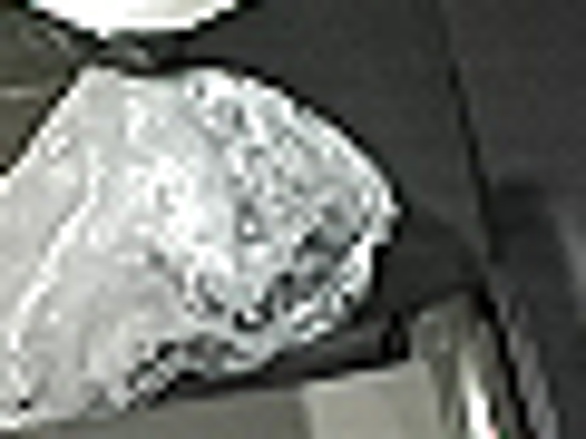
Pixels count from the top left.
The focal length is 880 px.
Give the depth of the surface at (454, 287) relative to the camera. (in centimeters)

40.6 centimeters

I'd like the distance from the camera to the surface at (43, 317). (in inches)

11.6 inches

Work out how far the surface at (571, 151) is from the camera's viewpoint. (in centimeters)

39.4 centimeters

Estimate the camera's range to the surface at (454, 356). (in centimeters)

30.7 centimeters

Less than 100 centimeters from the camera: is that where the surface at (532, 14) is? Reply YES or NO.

YES

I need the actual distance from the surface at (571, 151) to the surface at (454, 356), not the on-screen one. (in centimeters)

13.8 centimeters

